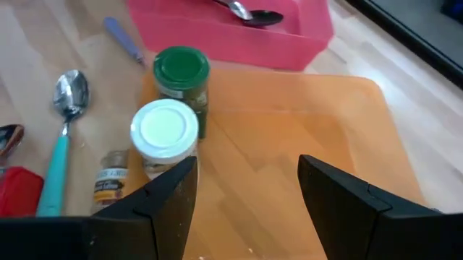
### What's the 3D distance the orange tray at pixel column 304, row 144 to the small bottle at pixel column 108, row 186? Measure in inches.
8.5 inches

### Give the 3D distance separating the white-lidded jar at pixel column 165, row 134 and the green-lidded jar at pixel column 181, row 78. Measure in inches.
1.9 inches

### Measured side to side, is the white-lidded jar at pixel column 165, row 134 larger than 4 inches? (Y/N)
N

